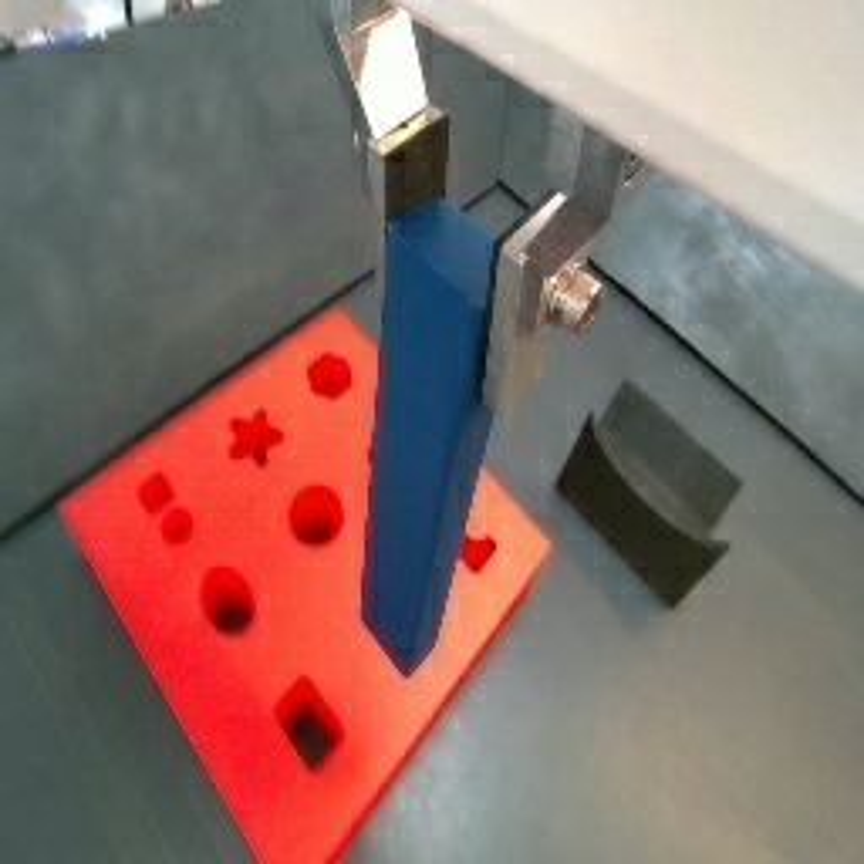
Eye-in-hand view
How far off is the red block from whoever took this picture?
A: 0.346 m B: 0.171 m C: 0.084 m
Answer: A: 0.346 m
To grasp the slim blue bar, what opening width is needed?
A: 0.017 m B: 0.035 m C: 0.008 m D: 0.074 m
Answer: B: 0.035 m
Based on this photo, what's the distance between the slim blue bar at (433, 423) and the red block at (241, 599)?
A: 0.131 m B: 0.244 m
Answer: B: 0.244 m
